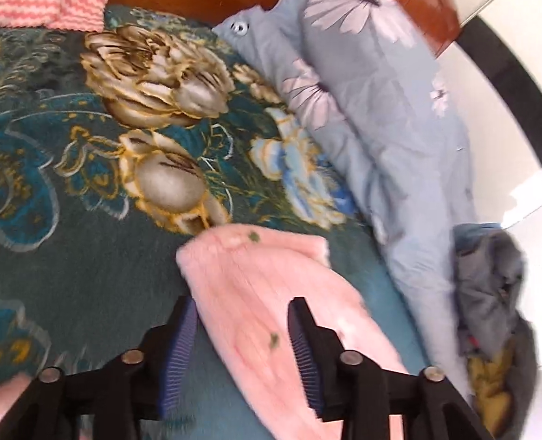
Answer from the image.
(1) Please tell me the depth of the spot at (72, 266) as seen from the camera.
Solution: It's roughly 0.149 meters from the lens.
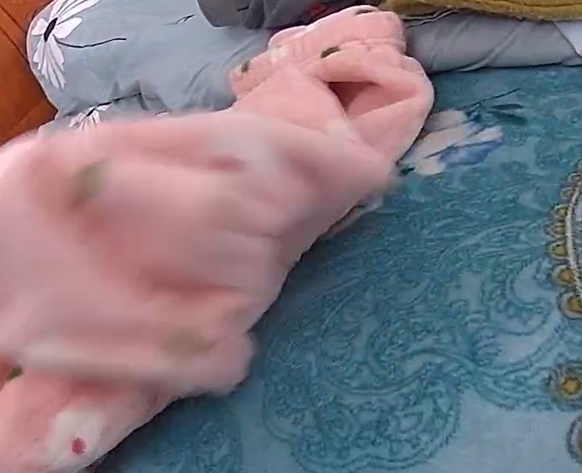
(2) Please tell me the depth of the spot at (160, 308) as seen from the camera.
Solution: It's roughly 0.213 meters from the lens.
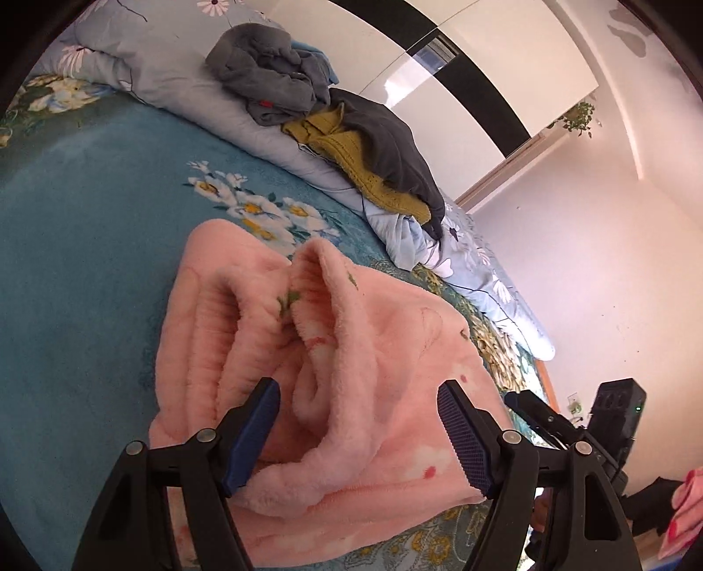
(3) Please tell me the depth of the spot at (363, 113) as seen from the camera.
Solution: It's roughly 0.407 meters from the lens.
